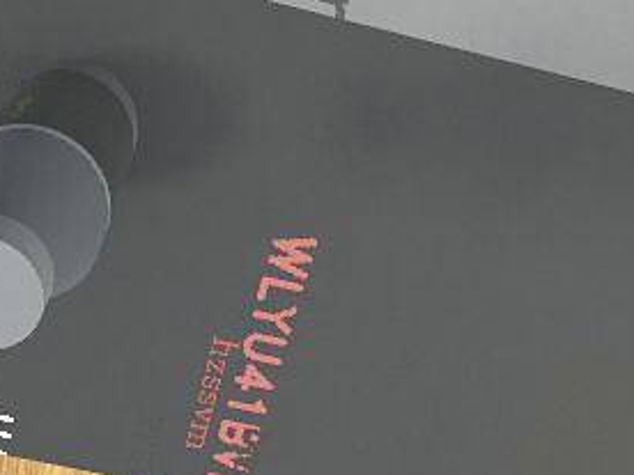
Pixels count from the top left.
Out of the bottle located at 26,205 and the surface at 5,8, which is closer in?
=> The bottle located at 26,205
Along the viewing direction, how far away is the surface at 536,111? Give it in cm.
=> 35.9 centimetres
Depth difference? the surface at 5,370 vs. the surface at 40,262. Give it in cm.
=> 16.0 centimetres
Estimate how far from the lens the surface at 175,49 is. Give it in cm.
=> 34.2 centimetres
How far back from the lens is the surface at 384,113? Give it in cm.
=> 35.6 centimetres
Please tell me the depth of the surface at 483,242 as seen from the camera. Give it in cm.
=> 37.7 centimetres
